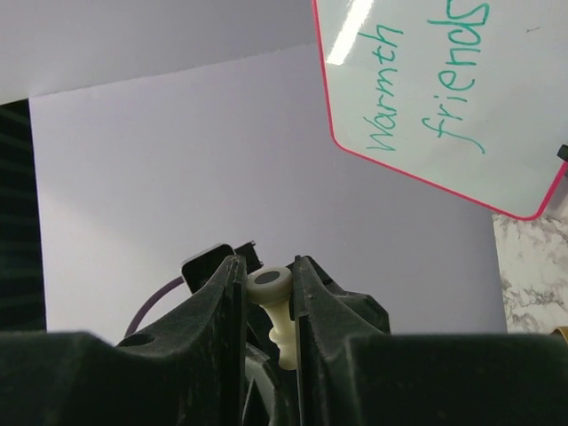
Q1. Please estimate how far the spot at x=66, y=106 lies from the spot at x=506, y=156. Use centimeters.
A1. 86.0

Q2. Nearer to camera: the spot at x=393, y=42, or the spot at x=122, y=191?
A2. spot at x=393, y=42

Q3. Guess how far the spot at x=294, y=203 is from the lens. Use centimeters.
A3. 75.3

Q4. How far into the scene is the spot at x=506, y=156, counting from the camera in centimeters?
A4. 41.9

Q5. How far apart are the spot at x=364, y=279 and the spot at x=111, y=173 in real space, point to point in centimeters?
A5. 56.9

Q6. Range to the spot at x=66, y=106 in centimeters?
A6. 84.8

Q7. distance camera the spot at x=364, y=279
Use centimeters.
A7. 72.3

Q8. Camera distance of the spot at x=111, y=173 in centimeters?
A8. 82.2

